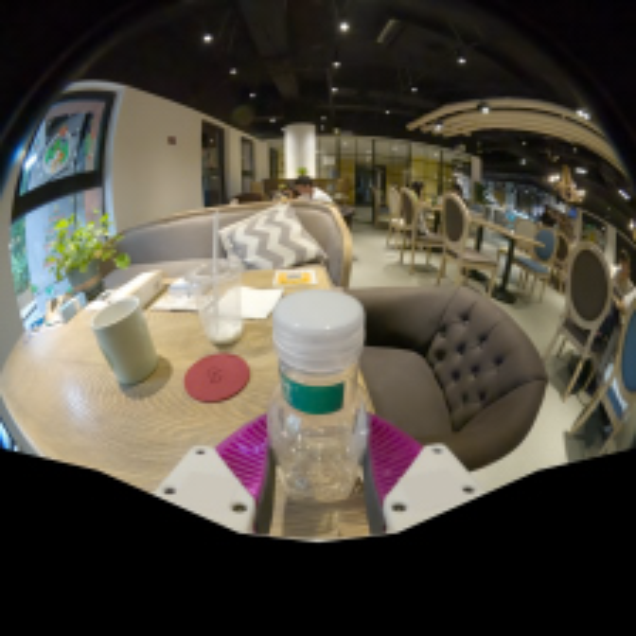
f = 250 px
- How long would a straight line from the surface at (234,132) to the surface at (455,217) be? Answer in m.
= 4.52
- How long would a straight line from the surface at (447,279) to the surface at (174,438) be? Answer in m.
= 2.88
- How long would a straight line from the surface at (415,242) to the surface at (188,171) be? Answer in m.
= 3.01
